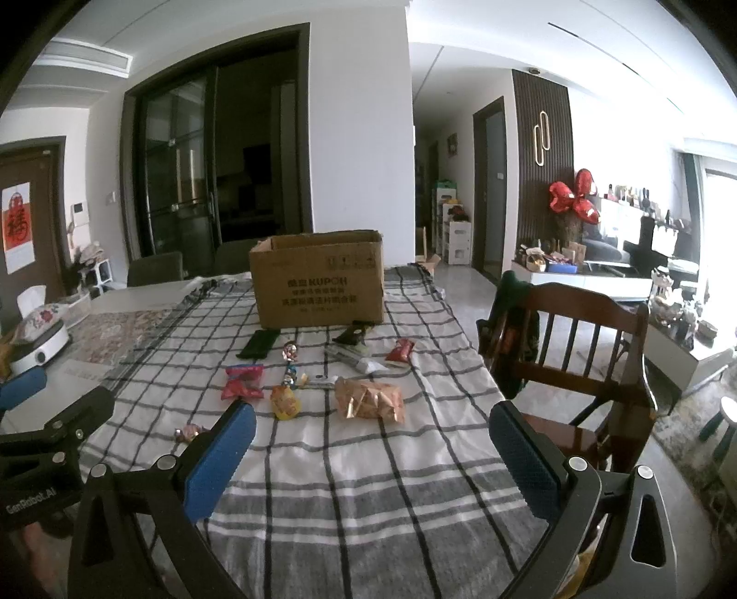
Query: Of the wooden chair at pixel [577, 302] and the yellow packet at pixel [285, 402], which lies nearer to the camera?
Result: The yellow packet.
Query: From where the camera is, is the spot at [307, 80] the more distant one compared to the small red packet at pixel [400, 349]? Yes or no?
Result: Yes.
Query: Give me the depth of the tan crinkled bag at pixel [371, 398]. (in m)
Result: About 0.288 metres.
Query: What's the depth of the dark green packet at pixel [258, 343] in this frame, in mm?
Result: About 445 millimetres.
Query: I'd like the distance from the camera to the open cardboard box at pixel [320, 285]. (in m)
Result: About 0.478 metres.
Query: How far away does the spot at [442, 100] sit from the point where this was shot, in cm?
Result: About 292.6 centimetres.
